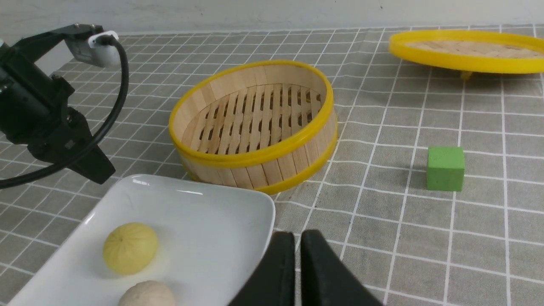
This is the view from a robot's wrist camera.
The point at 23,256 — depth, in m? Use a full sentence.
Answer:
Relative to the camera, the point at 23,256 sits at a depth of 0.485 m.
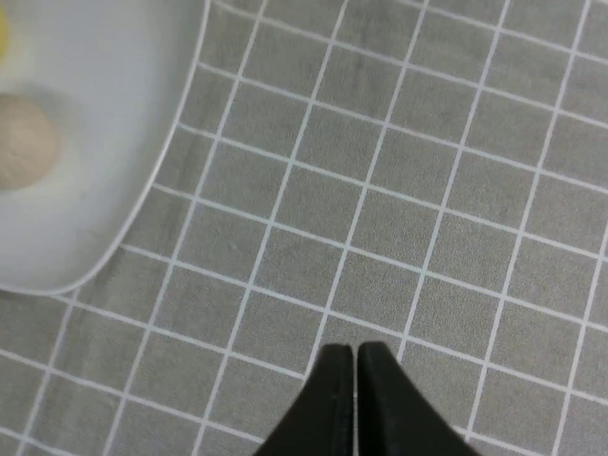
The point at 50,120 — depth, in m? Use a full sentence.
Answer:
Relative to the camera, the point at 50,120 sits at a depth of 0.364 m.
